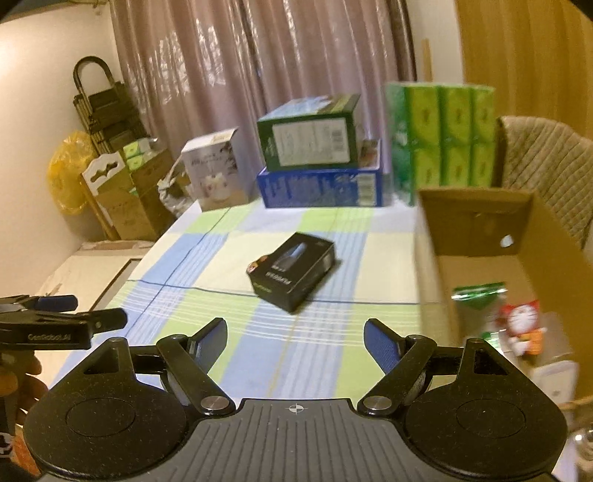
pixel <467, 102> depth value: 42.8 centimeters.
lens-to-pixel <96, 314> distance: 17.7 centimeters.
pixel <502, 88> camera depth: 45.7 centimeters.
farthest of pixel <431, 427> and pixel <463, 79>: Pixel <463, 79>.
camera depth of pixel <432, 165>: 51.3 centimeters.
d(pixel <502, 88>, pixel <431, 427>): 79.3 centimeters.
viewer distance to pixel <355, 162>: 53.8 centimeters.
